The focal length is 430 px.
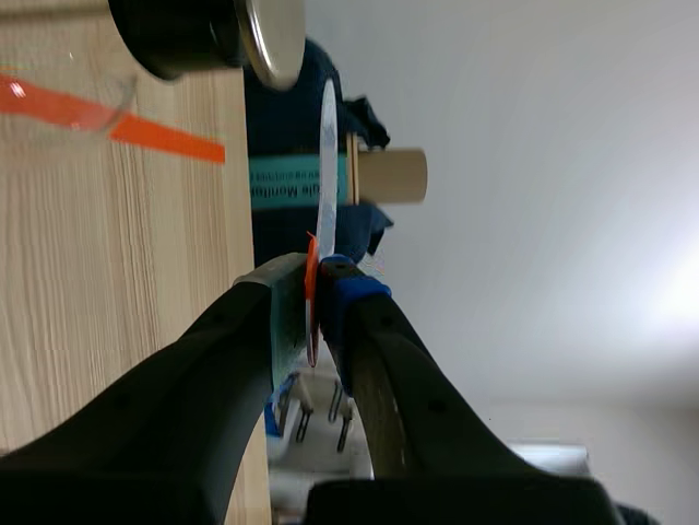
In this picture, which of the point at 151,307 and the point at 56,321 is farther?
the point at 151,307

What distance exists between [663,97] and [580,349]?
3.837 feet

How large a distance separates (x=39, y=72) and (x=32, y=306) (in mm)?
120

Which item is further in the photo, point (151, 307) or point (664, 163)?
point (664, 163)

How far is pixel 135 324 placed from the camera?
0.949ft

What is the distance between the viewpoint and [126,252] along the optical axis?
28.1 centimetres

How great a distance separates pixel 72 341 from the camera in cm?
23.6

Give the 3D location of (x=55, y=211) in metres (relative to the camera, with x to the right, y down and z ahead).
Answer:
(-0.161, -0.026, 0.225)

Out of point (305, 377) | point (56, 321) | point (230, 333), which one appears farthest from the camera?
point (305, 377)

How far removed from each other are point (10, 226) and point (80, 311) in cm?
6.2

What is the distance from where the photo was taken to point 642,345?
1.739m

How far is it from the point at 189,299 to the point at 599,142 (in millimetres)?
1072

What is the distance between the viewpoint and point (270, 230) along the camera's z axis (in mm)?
547

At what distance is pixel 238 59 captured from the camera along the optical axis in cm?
11.8

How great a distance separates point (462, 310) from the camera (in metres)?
1.676

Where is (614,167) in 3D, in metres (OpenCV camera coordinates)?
(0.673, -0.241, 1.103)

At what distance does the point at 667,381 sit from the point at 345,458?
165.5 cm

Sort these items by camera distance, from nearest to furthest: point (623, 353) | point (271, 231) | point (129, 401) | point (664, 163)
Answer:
point (129, 401), point (271, 231), point (664, 163), point (623, 353)

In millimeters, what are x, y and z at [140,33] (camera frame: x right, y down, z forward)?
(-56, -59, 109)

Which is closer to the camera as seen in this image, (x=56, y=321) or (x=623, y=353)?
(x=56, y=321)

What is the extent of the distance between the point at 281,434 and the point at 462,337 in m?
1.073

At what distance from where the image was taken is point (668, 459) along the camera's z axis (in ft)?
6.847

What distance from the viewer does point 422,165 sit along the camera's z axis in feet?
1.978
